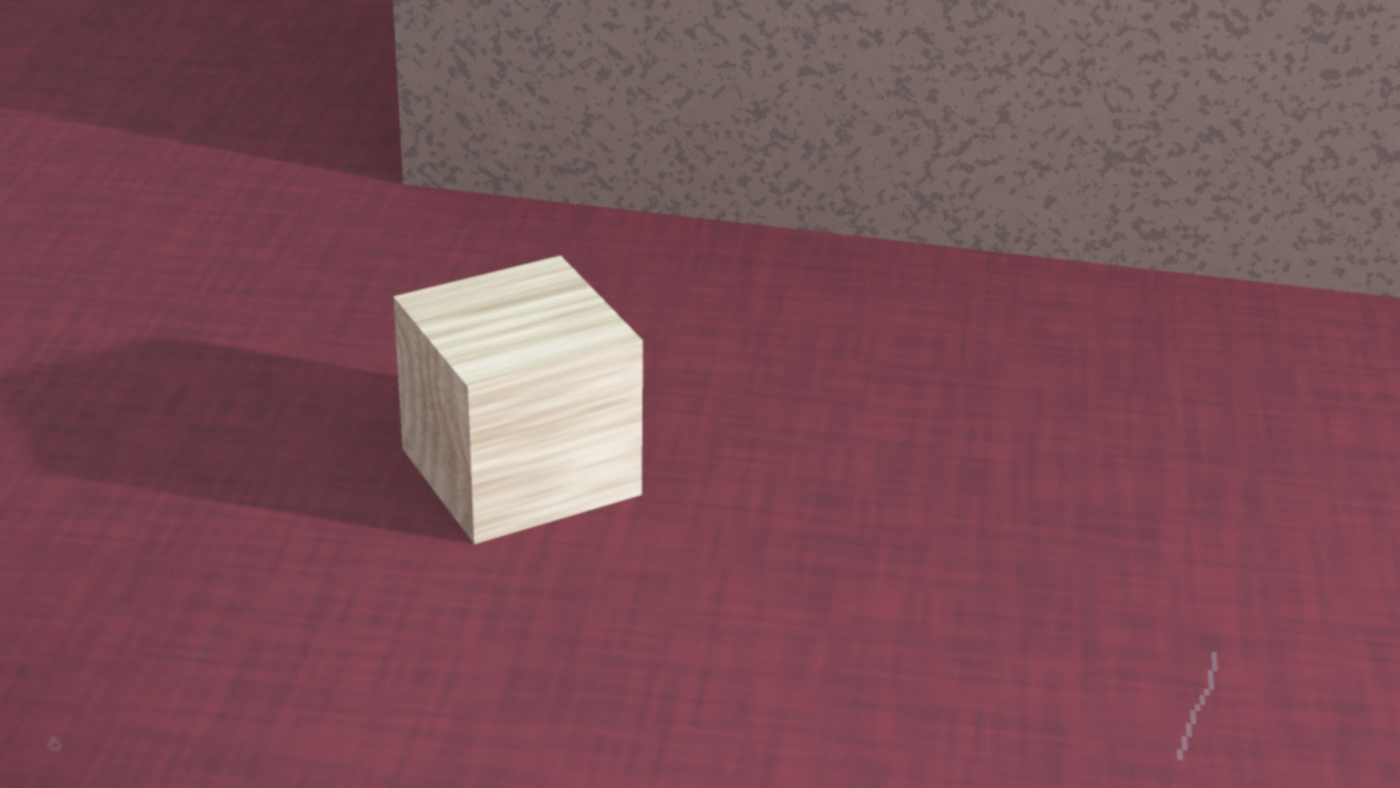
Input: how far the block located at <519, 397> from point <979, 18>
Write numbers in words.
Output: four inches
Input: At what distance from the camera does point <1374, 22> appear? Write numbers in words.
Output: fourteen inches
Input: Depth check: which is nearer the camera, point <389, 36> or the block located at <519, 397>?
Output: the block located at <519, 397>
